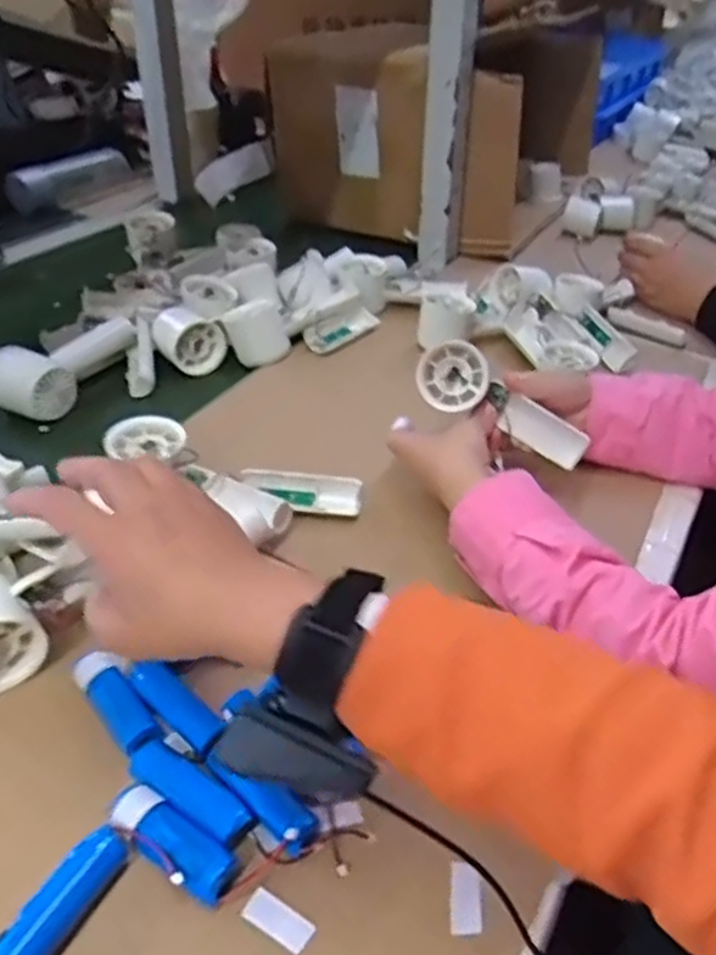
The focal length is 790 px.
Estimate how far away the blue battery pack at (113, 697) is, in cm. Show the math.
Opposite edges: (86, 655), (143, 744)
Actual size ≈ 6.2 cm
Size in the image = √((143 - 86)² + (744 - 655)²) = 106 px
Distance = focal length · actual size / size in the image = 790 · 6.2 / 106 = 46.2 cm
